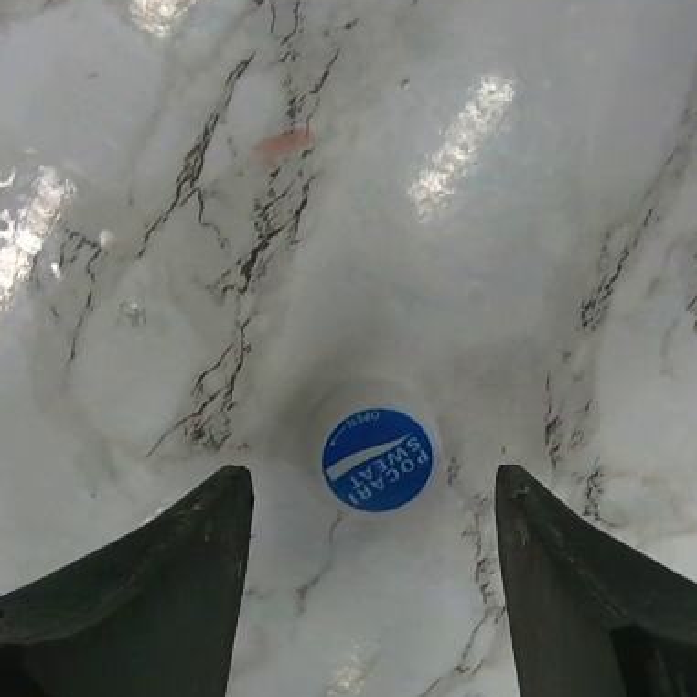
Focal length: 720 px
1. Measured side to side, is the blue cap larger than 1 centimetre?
Yes.
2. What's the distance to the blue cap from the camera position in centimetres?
15.7 centimetres.
